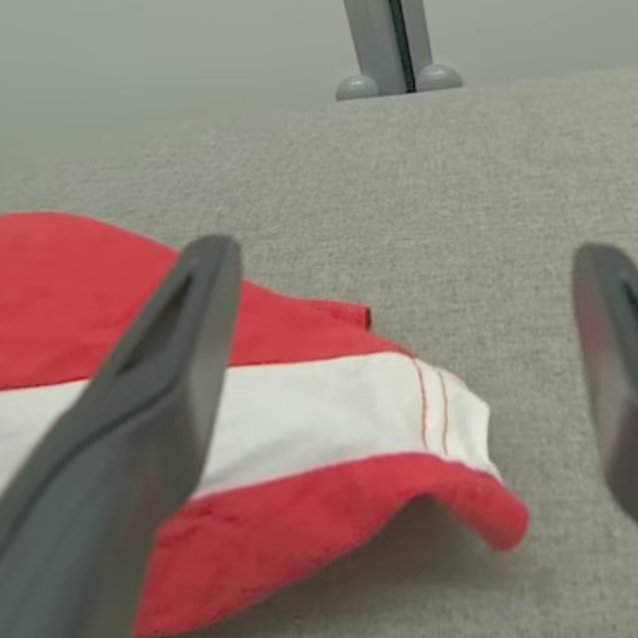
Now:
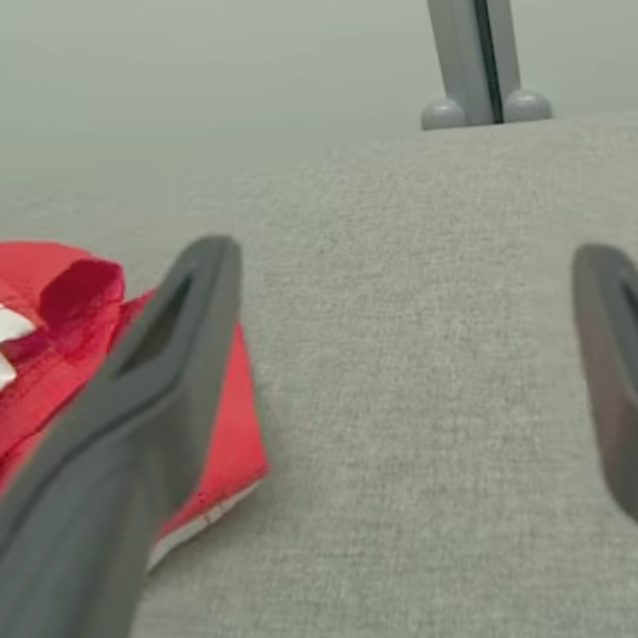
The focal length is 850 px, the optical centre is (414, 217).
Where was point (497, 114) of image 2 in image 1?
[408, 88]
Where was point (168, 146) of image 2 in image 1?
[84, 126]
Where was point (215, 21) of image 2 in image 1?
[126, 0]
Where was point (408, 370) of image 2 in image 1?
hidden
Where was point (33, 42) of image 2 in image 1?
out of view
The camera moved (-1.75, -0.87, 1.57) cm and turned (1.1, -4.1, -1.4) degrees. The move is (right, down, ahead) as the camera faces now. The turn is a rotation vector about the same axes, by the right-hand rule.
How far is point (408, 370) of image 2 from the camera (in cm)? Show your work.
In image 1: hidden, so can't triangulate
Depth ≈ 26.3 cm
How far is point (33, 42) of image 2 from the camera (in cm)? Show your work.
In image 1: out of view, so can't triangulate
Depth ≈ 75.5 cm
